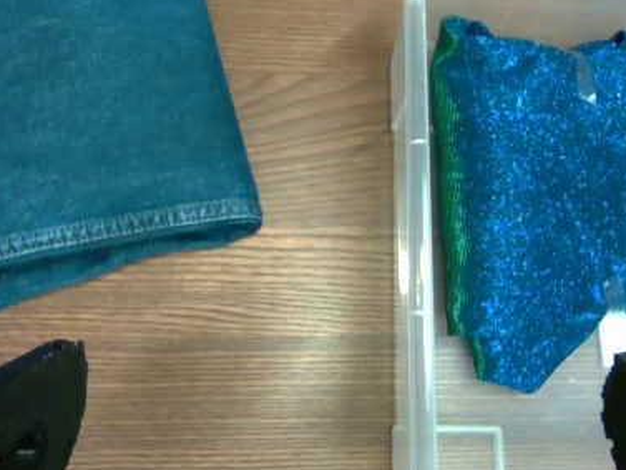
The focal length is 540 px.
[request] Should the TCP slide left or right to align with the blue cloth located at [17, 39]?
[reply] left
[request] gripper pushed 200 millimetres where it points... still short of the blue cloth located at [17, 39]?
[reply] yes
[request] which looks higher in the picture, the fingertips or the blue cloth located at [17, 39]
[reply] the blue cloth located at [17, 39]
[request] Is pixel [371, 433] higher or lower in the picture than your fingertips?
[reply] lower
